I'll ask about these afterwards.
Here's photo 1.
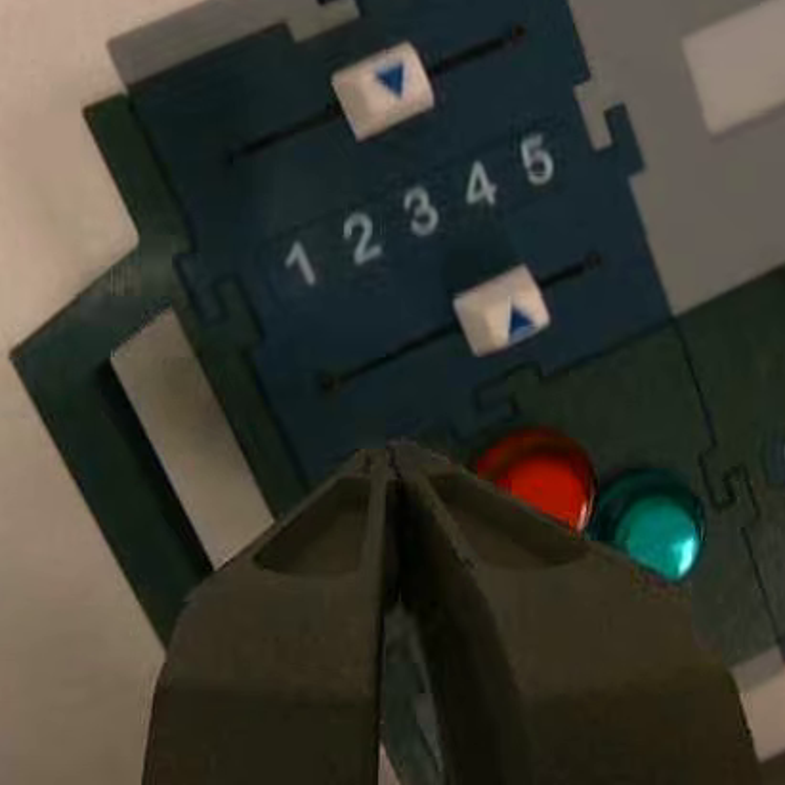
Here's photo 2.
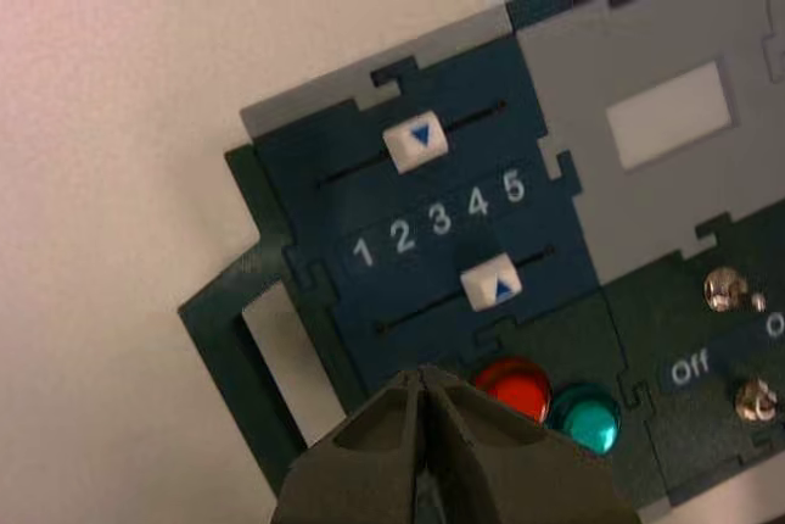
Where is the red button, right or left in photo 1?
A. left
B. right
B
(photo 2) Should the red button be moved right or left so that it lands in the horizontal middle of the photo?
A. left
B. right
A
